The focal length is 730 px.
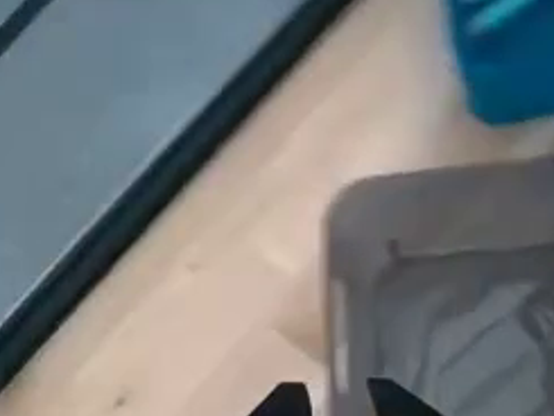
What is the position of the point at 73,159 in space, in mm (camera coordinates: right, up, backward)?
(-448, 104, -1625)

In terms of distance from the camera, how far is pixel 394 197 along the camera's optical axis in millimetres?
355

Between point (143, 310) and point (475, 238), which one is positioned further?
point (143, 310)

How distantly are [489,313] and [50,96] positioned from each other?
150.7cm

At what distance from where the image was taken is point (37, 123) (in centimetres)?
169.8

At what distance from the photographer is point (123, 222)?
18.11 inches

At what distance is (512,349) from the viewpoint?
0.377 meters

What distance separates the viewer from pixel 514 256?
40.0cm

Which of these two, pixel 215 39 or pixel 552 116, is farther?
pixel 215 39

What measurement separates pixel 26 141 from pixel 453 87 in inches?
55.39

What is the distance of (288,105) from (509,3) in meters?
0.148

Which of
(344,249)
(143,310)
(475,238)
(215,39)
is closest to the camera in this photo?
(344,249)

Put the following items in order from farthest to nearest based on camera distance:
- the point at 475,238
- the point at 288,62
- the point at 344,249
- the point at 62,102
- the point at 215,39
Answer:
the point at 62,102 > the point at 215,39 > the point at 288,62 > the point at 475,238 > the point at 344,249

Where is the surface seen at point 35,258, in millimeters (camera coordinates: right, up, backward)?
(-513, -109, -1541)

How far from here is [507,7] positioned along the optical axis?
46.6 cm

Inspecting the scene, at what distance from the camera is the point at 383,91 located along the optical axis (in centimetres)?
46.9

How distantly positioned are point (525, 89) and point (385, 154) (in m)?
0.088

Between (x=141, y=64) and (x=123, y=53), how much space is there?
8.5cm

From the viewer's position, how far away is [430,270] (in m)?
0.408

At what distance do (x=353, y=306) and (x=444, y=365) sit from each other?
0.187ft

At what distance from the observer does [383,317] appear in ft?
1.322

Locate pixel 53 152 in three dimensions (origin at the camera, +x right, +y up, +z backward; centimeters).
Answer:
(-50.0, 12.0, -164.9)

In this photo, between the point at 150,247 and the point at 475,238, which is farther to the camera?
the point at 150,247
